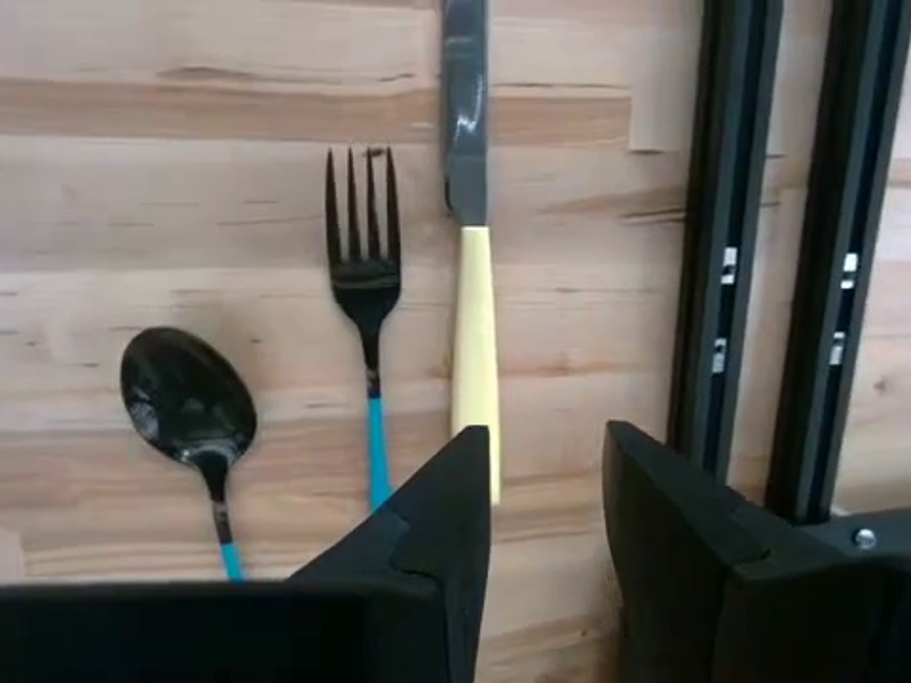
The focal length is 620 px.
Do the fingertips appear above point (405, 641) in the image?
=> Yes.
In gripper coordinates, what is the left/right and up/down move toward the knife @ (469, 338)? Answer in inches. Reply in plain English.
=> To center the knife @ (469, 338) on the tool axis, the gripper moves 0.6 inches to the left and 0.9 inches down.
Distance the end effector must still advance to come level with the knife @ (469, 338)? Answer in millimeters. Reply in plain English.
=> In the pointing direction, the distance still to close between the jaws and the knife @ (469, 338) is 119 millimeters.
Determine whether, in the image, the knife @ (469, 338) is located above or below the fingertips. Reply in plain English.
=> In the image, the knife @ (469, 338) is above the fingertips.
